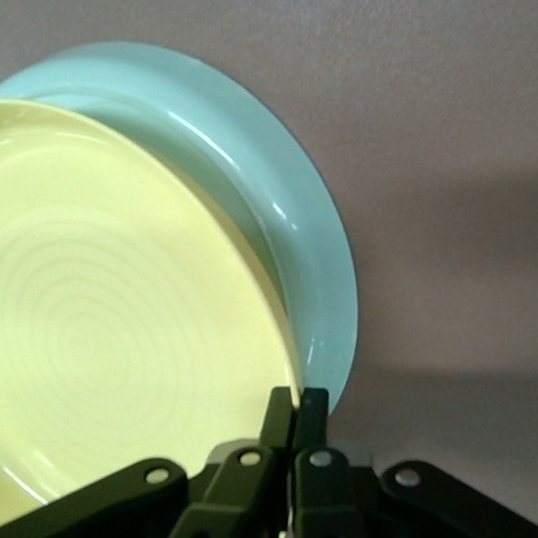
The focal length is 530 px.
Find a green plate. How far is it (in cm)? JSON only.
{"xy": [281, 215], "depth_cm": 17.1}
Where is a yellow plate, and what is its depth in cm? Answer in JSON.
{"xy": [77, 312], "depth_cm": 19.3}
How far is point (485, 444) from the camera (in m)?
0.18
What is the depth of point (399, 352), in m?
0.18
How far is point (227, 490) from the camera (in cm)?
10.6
